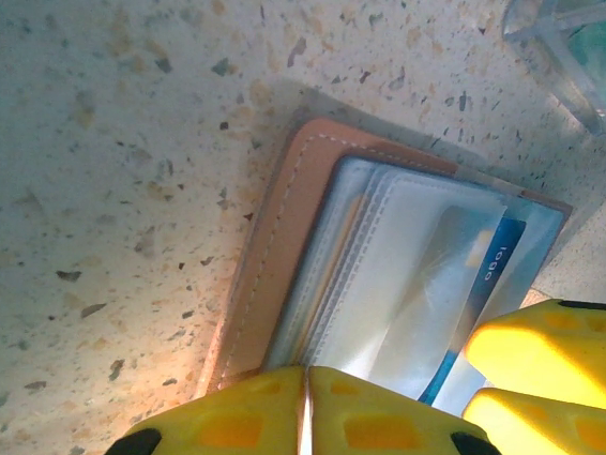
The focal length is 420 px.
Between pixel x=225, y=54 and pixel x=518, y=361, the nearer to the camera turns out to be pixel x=225, y=54.
Taking depth into account, pixel x=464, y=31 and pixel x=438, y=200 are 4 cm apart.
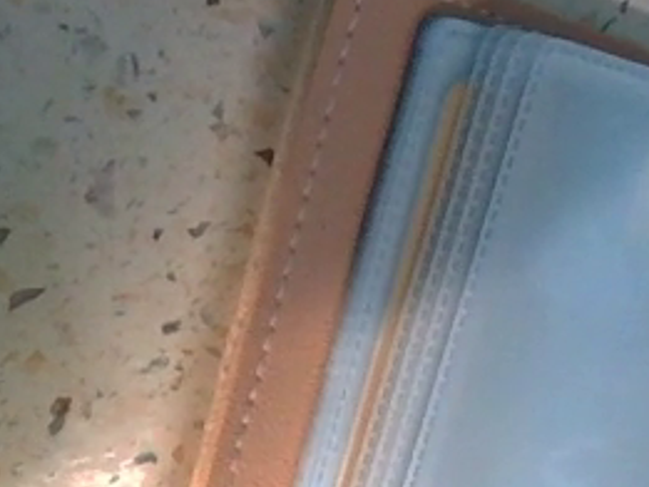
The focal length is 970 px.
Between pixel x=115, y=31 and pixel x=506, y=214, the nearer to the camera turns out to be pixel x=115, y=31.
Taking depth into account, pixel x=558, y=286 and pixel x=115, y=31 are 6 cm apart.
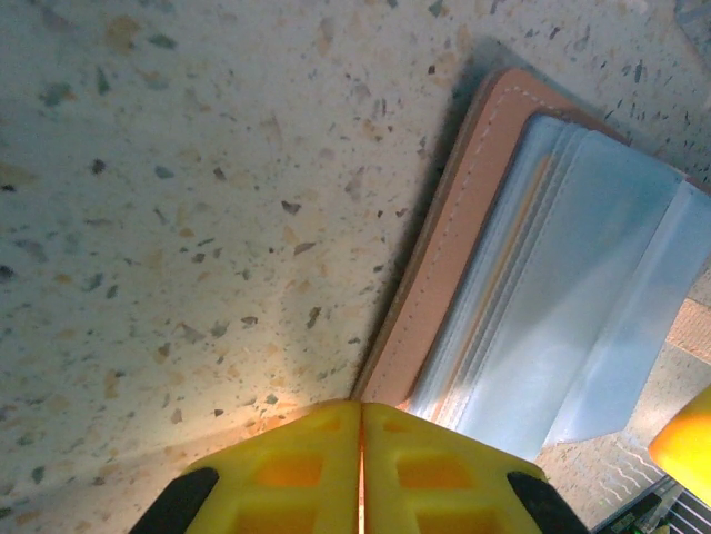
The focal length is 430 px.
Between pixel x=313, y=187 and pixel x=693, y=107, the nearer to the camera turns out to be pixel x=313, y=187.
Taking depth into account, pixel x=680, y=20 and pixel x=693, y=107 are 3 cm apart.
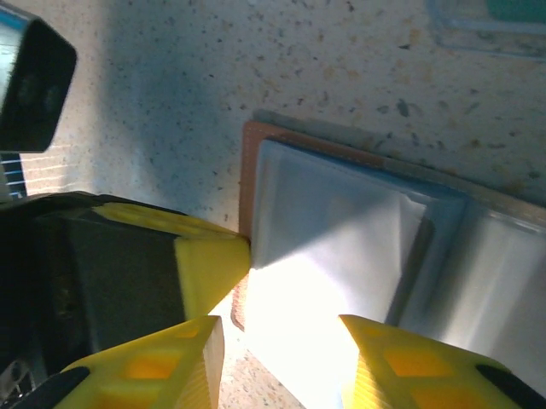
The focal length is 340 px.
Between pixel x=255, y=316 and pixel x=520, y=221, the nearer to the camera turns out to be pixel x=520, y=221.
Taking depth into account, pixel x=201, y=197 and pixel x=520, y=221 are 14 cm apart.
